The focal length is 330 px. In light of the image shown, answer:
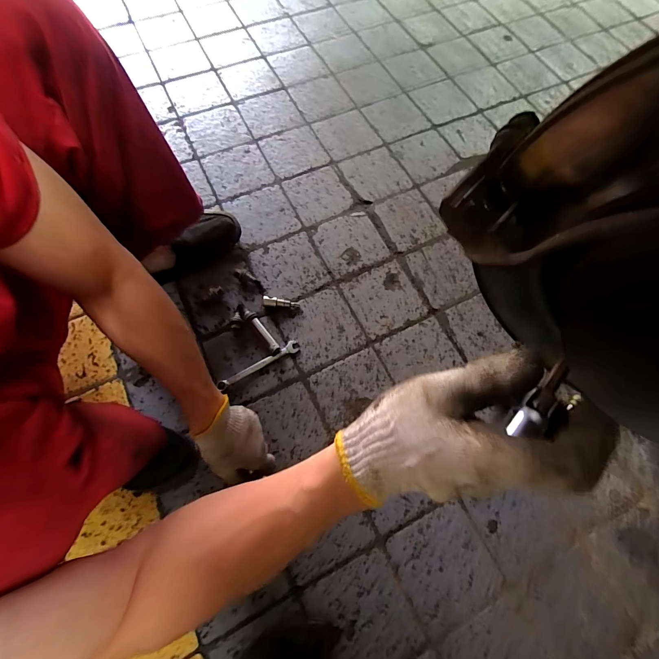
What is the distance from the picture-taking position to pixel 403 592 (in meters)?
0.519

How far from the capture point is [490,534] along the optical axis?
553 millimetres

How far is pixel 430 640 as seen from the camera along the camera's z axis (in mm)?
505

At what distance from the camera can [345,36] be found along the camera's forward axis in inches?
40.50

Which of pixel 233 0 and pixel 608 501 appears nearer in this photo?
pixel 608 501

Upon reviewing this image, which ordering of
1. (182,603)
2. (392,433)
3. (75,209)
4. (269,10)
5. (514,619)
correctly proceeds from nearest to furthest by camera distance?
(392,433), (182,603), (75,209), (514,619), (269,10)

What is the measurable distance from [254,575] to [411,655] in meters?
0.430

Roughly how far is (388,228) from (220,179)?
43.1cm

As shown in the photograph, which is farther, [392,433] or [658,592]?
[658,592]

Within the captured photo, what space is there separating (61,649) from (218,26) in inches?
57.60

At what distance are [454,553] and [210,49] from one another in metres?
1.448

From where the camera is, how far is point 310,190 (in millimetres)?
797

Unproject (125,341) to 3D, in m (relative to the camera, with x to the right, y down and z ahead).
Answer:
(-0.247, 0.015, 0.394)

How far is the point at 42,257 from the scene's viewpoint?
27.1cm

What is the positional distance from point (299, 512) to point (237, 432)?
0.283 meters

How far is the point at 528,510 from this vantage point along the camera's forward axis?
565 millimetres

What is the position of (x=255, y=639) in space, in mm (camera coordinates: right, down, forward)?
(-112, 468, 492)

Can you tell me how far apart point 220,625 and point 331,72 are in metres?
1.311

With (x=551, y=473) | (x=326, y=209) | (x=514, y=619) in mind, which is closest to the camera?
(x=551, y=473)

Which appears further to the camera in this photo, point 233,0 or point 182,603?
point 233,0

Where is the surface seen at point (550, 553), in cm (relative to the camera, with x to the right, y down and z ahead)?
(37.1, 37.5, 54.5)

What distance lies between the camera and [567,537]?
553 millimetres

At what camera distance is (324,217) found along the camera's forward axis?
2.531ft
